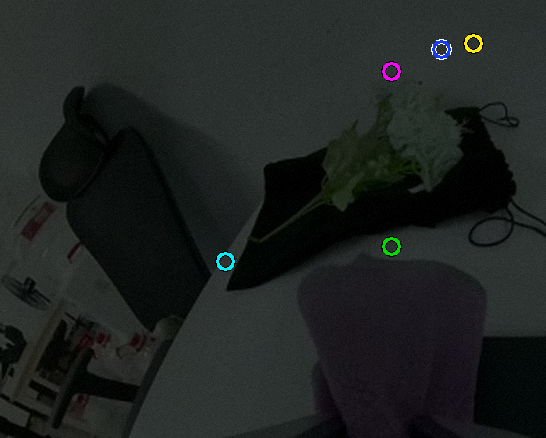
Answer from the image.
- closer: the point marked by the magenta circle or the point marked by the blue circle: point marked by the blue circle
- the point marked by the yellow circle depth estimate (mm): 249
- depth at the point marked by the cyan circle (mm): 418
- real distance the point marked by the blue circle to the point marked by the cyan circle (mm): 393
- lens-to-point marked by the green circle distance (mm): 231
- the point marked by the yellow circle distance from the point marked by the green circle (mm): 261
